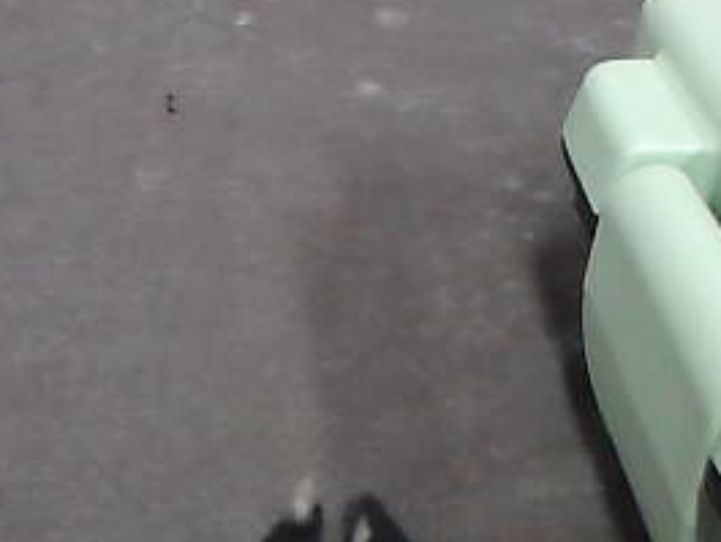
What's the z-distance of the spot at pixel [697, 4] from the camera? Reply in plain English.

Roughly 319 millimetres.

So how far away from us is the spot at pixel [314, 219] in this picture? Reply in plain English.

It's 390 millimetres away.

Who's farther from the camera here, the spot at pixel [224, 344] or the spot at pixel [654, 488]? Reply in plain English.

The spot at pixel [224, 344] sits farther back.

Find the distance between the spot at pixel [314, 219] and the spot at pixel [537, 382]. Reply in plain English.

It comes to 98 millimetres.

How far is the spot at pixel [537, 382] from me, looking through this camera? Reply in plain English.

Maybe 329 millimetres.

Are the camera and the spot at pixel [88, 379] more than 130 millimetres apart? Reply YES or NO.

YES

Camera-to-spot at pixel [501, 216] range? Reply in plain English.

Somewhere near 396 millimetres.

